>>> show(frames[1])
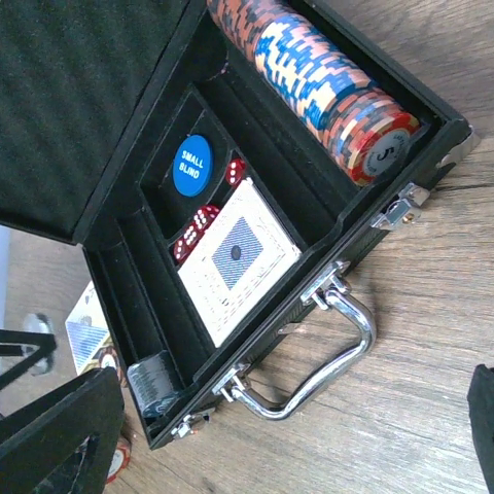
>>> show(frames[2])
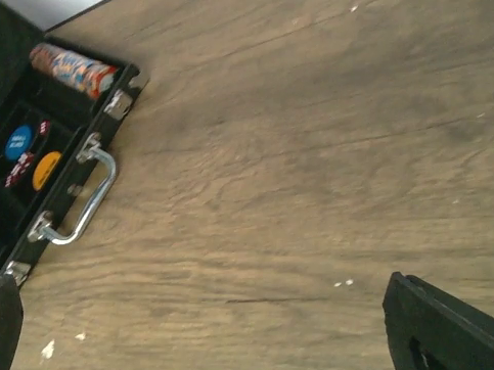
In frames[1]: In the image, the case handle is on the right.
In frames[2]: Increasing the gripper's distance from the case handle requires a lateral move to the right.
